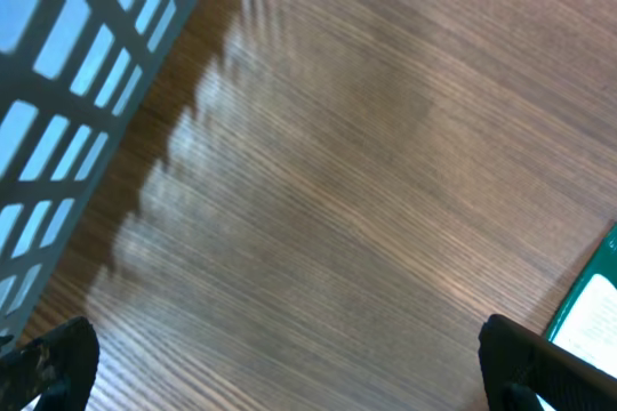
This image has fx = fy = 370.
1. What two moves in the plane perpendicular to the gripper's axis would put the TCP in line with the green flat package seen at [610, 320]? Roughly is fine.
right 8 inches, then down 4 inches
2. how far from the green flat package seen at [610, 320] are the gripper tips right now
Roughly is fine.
roughly 10 inches
